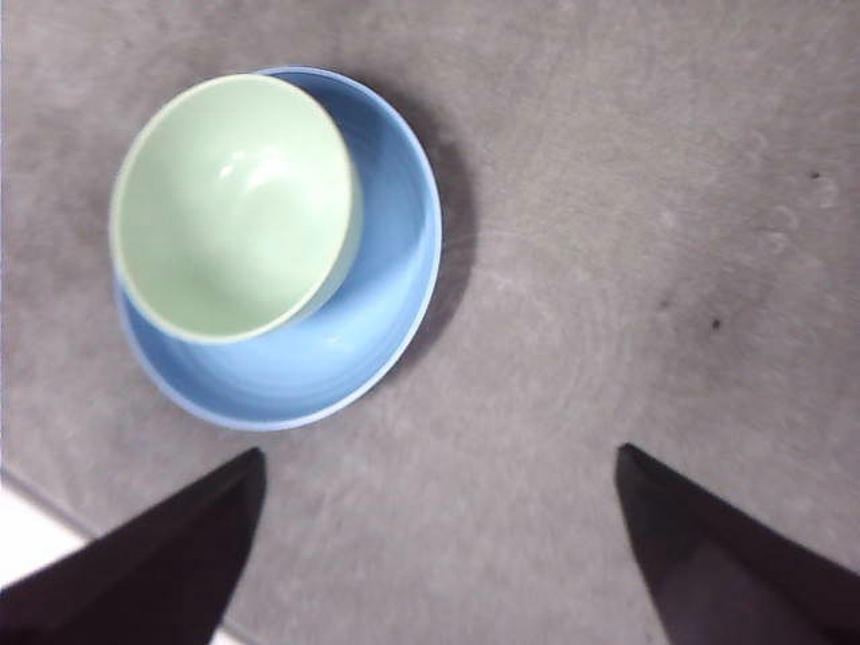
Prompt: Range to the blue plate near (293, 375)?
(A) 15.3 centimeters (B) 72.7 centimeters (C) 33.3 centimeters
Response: (C) 33.3 centimeters

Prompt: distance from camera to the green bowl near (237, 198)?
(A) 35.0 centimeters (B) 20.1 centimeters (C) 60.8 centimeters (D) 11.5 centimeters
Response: (A) 35.0 centimeters

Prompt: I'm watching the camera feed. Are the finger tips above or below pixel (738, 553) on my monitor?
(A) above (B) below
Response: (A) above

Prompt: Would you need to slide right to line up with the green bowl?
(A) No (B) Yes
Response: (A) No

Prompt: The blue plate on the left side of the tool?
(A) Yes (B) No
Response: (A) Yes

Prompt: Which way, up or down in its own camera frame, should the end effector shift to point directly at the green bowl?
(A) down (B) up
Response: (B) up

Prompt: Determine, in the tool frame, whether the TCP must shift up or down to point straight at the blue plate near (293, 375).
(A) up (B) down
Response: (B) down

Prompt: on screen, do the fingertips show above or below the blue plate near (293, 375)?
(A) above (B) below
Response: (B) below

